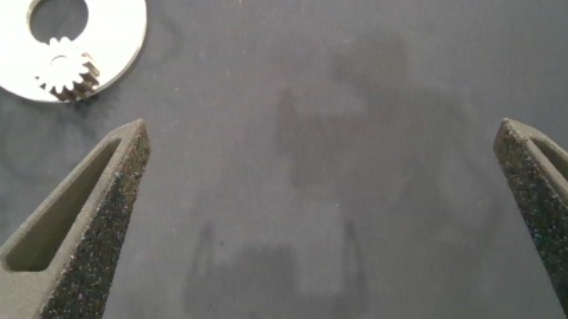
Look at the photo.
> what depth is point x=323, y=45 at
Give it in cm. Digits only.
36.5
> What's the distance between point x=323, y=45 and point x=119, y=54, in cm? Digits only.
16.1
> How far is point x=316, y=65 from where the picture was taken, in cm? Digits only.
36.2
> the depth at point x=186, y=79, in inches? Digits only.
14.0
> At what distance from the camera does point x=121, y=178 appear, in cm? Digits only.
10.4
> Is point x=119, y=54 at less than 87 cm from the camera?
Yes.
